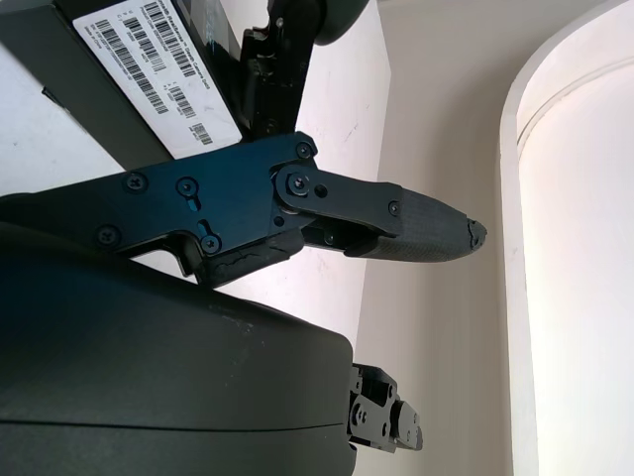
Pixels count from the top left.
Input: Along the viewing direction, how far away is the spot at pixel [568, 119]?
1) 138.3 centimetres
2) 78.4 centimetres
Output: 2) 78.4 centimetres
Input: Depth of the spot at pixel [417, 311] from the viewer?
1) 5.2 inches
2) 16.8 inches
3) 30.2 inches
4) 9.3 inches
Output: 3) 30.2 inches
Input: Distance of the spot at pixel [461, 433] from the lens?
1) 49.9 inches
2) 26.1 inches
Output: 2) 26.1 inches
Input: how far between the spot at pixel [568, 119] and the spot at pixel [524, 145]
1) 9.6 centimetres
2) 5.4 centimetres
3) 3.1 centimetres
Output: 1) 9.6 centimetres
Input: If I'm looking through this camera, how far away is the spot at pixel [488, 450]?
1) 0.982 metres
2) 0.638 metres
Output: 2) 0.638 metres
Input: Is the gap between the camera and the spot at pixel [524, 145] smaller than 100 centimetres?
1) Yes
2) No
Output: 1) Yes
